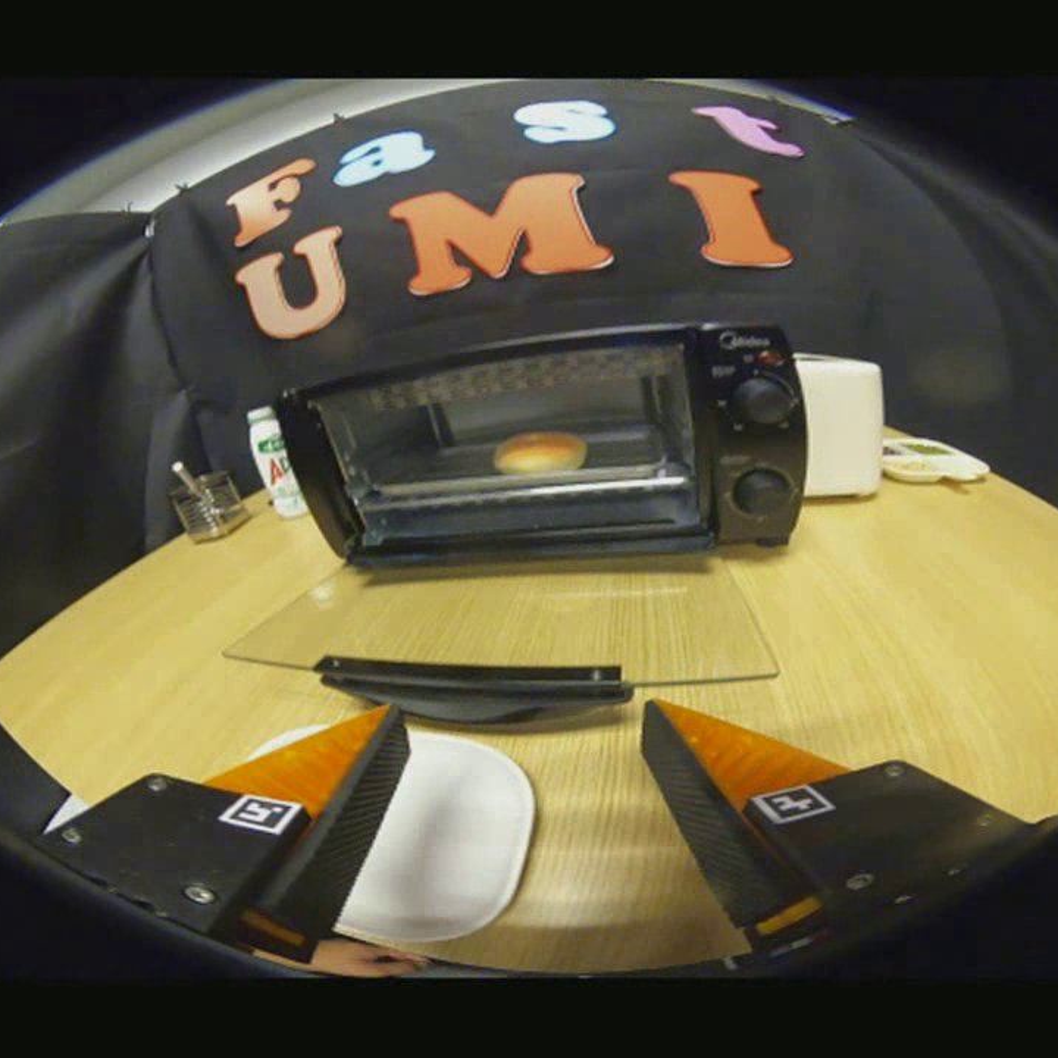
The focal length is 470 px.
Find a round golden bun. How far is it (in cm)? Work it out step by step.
Location: (541, 450)
Opposite edges: (494, 453), (587, 453)
Apparent size = 587 − 494 = 93 px
Physical size ≈ 7.5 cm
Distance = focal length × physical size ÷ apparent size = 470 × 7.5 ÷ 93 = 37.9 cm
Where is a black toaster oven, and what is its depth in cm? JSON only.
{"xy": [758, 441], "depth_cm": 26.3}
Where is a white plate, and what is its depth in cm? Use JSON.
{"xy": [448, 838], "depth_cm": 14.6}
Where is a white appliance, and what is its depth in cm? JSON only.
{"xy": [844, 425], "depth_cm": 32.7}
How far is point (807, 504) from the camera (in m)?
0.371
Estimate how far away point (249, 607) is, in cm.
38.3
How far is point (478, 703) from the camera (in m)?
0.202
